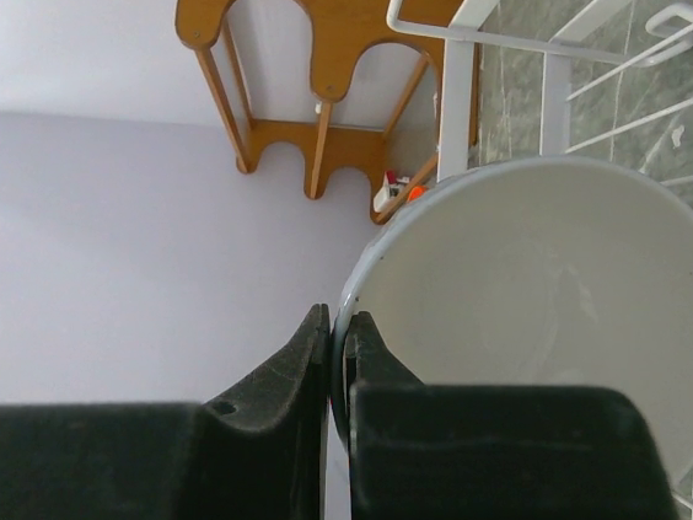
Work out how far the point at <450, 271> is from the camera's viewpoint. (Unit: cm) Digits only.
15.7
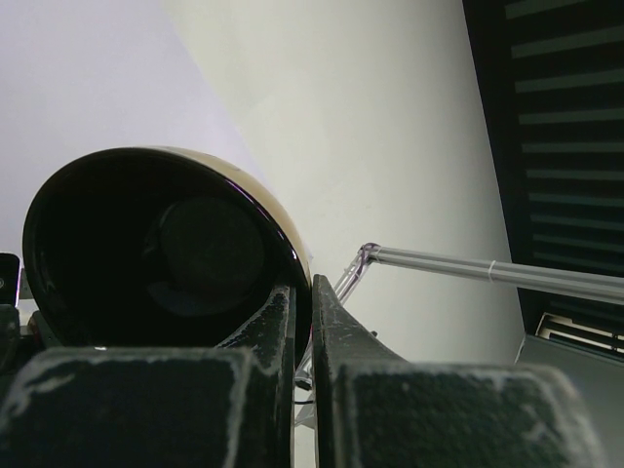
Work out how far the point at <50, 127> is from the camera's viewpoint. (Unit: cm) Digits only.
53.0
